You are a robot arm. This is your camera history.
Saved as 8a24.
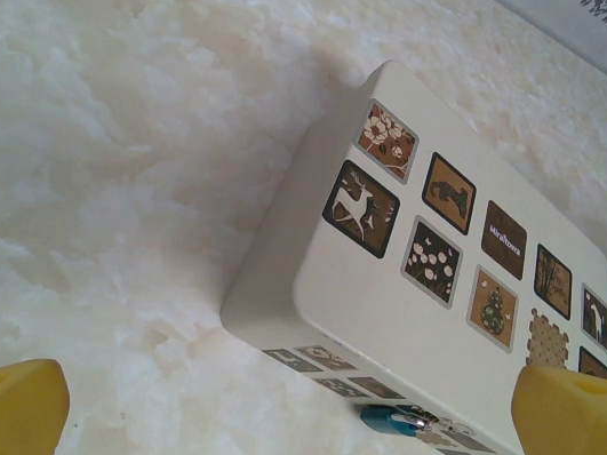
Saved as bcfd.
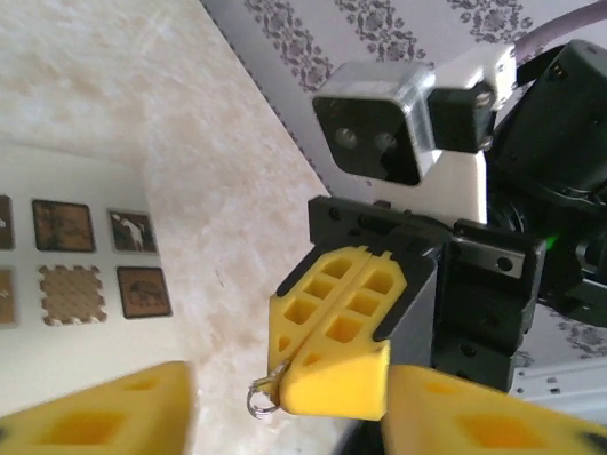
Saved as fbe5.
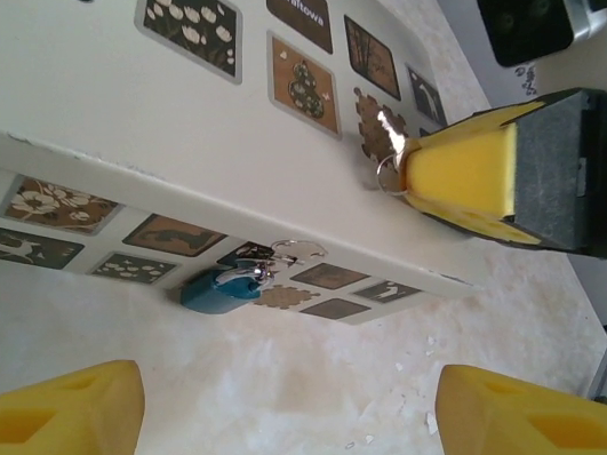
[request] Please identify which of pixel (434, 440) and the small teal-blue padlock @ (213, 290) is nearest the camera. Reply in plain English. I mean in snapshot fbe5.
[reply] Comparing pixel (434, 440) with the small teal-blue padlock @ (213, 290), the nearer to the camera is the small teal-blue padlock @ (213, 290).
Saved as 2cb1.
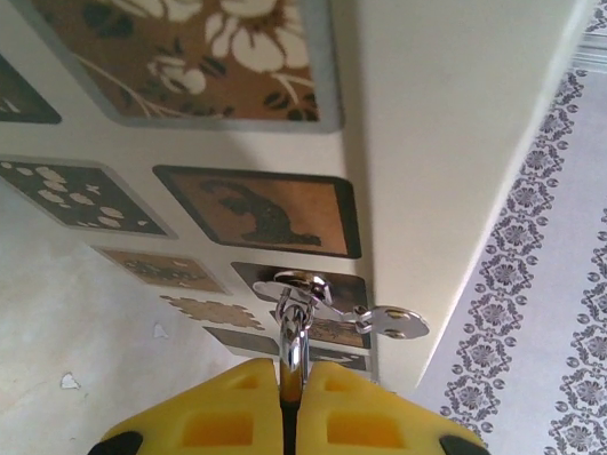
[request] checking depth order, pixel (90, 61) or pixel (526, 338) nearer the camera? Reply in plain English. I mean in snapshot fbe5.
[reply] Comparing pixel (90, 61) and pixel (526, 338), the smaller distance from the camera belongs to pixel (90, 61).
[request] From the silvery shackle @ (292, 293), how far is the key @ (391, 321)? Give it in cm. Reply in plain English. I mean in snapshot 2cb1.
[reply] In the real scene, the silvery shackle @ (292, 293) and the key @ (391, 321) are separated by 2.7 cm, point to point.
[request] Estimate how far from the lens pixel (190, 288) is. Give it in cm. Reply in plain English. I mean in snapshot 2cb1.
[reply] The depth of pixel (190, 288) is 12.5 cm.
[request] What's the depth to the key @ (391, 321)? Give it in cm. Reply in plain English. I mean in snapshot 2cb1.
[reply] The depth of the key @ (391, 321) is 10.4 cm.
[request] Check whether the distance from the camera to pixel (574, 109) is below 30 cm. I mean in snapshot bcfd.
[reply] yes
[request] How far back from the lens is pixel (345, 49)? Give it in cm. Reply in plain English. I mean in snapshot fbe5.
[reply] Seen from the camera, pixel (345, 49) lies at a depth of 21.4 cm.
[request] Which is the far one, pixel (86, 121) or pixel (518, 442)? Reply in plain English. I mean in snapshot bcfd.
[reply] For pixel (86, 121) versus pixel (518, 442), the deeper object is pixel (86, 121).
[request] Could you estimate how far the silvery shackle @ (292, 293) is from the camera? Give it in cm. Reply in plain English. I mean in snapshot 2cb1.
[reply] Judging by eye, the silvery shackle @ (292, 293) is 9.2 cm from the camera.
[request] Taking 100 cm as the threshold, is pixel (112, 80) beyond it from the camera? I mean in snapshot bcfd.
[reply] no
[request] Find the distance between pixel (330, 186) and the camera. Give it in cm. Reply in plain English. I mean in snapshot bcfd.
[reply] Relative to the camera, pixel (330, 186) sits at a depth of 82.5 cm.
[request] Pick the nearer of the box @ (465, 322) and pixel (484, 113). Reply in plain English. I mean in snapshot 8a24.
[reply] Of the box @ (465, 322) and pixel (484, 113), the one in front from the camera's view is the box @ (465, 322).
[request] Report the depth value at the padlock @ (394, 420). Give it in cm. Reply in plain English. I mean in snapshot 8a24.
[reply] The padlock @ (394, 420) has a depth from the camera of 25.7 cm.
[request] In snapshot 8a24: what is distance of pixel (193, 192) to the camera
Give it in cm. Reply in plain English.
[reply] The estimated depth of pixel (193, 192) from the camera is 27.0 cm.
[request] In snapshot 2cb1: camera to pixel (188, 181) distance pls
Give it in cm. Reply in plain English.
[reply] The depth at pixel (188, 181) is 6.9 cm.
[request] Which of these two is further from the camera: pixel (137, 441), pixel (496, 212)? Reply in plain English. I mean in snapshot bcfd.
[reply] Given pixel (137, 441) and pixel (496, 212), the farther one from the lens is pixel (496, 212).
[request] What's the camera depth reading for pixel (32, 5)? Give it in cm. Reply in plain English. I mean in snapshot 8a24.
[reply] Pixel (32, 5) has a depth from the camera of 24.7 cm.
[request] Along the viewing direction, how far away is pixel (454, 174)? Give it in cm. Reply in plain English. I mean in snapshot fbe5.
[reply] The distance between the lens and pixel (454, 174) is 16.4 cm.
